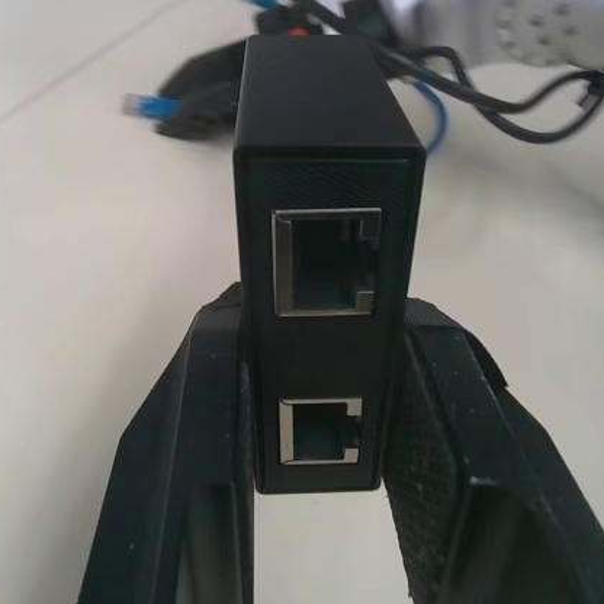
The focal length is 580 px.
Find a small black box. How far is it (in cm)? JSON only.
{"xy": [330, 154], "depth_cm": 6.4}
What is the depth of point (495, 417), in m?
0.063
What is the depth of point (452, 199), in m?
0.369
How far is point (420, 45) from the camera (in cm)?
32.6
